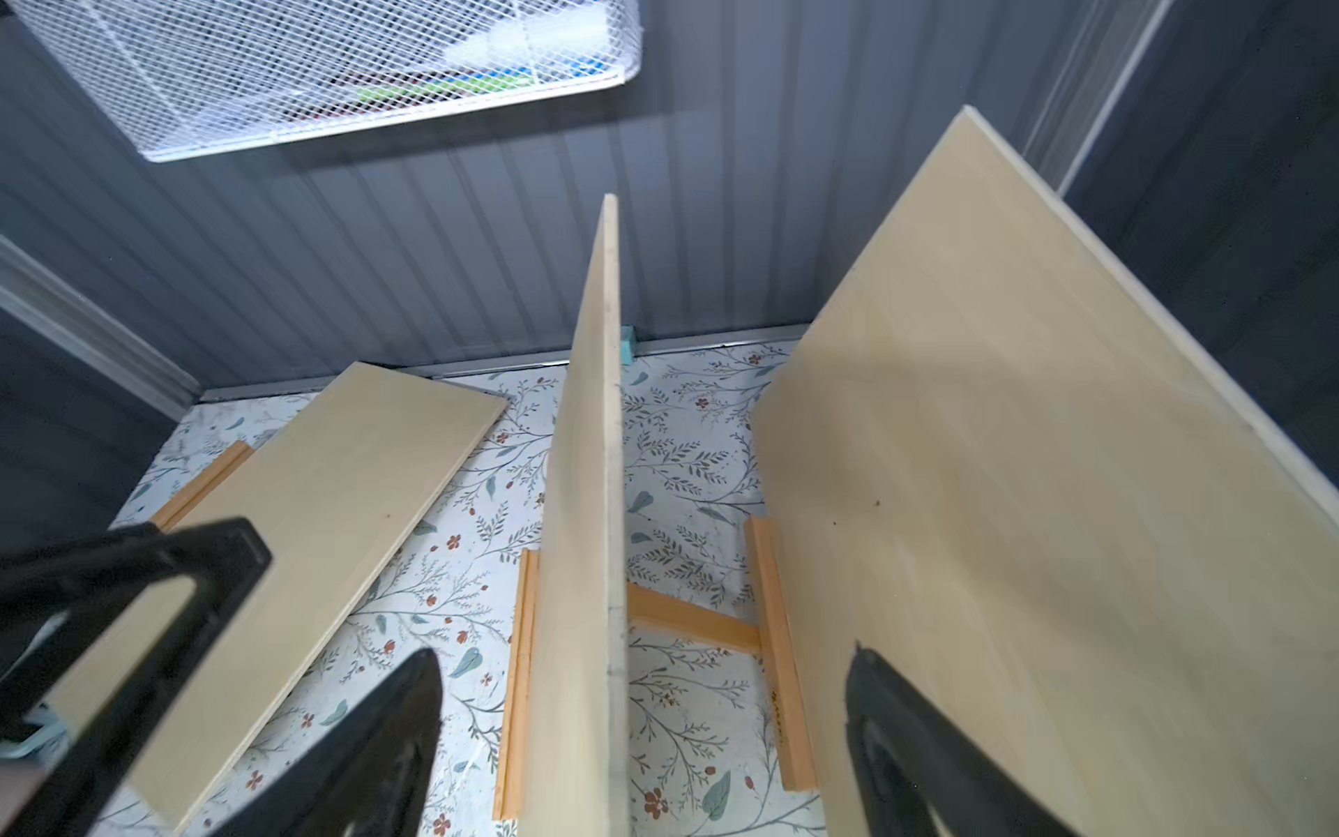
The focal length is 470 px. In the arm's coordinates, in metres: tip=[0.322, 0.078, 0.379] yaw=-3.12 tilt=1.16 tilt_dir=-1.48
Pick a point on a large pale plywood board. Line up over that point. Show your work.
Large pale plywood board: pixel (1053, 518)
Spot straight below the gripper: (719, 789)
Error right in the picture ~ 0.159 m
Error up in the picture ~ 0.075 m
Picture right, in the arm's axes = (cos(yaw), sin(yaw)) = (cos(-3.12), sin(-3.12)) = (-1.000, -0.022)
Picture up, in the arm's axes = (-sin(yaw), cos(yaw)) = (0.022, -1.000)
Move = error right * picture right + error up * picture up = 0.159 * (-1.000, -0.022) + 0.075 * (0.022, -1.000) = (-0.157, -0.078) m
Goal = tip + move = (0.322, 0.078) + (-0.157, -0.078) = (0.165, 0.000) m
Length of the move = sqrt((-0.157)**2 + (-0.078)**2) = 0.175 m
Lined up to begin with (within 0.02 m)? 0.175 >= 0.02, so no
